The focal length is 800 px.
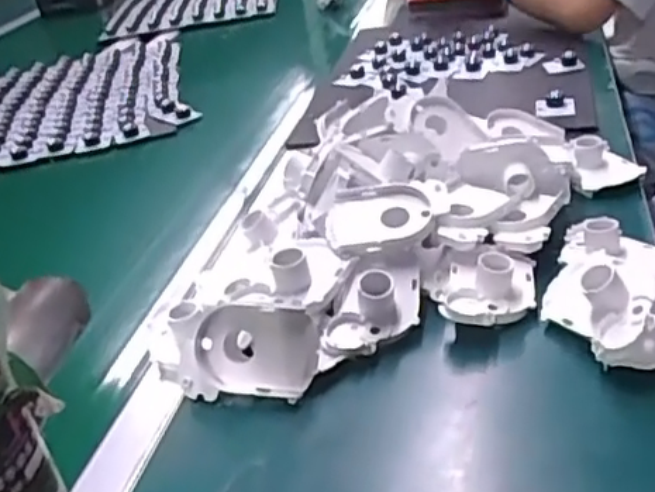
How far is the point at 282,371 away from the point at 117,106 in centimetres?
66.2

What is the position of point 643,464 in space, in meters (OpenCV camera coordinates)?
(0.184, 0.127, 0.458)

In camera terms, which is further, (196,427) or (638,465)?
(196,427)

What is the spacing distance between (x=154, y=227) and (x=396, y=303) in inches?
21.49

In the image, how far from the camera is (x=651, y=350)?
517 mm

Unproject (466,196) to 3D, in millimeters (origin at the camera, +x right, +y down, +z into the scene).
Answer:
(118, -42, 668)

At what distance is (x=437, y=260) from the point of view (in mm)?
625

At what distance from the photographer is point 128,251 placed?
106.5cm

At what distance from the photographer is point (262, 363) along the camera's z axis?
557 mm

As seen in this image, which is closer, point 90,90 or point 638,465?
point 638,465

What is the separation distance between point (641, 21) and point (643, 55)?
78mm

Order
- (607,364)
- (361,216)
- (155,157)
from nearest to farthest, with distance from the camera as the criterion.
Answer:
(607,364), (361,216), (155,157)

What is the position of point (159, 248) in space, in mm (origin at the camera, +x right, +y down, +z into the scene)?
(-221, 3, 1065)

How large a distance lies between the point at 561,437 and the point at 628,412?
48 mm

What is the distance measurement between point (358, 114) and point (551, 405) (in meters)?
0.385

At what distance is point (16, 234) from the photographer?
104.5 cm

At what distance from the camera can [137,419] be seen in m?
0.594

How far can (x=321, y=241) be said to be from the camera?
634mm

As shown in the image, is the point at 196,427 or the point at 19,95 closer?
the point at 196,427

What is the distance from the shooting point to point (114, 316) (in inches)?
43.36

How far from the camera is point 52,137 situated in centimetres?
103.1

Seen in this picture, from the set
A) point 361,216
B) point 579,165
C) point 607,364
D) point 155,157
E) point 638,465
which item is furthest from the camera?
point 155,157

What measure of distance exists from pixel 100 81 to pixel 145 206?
0.277 metres
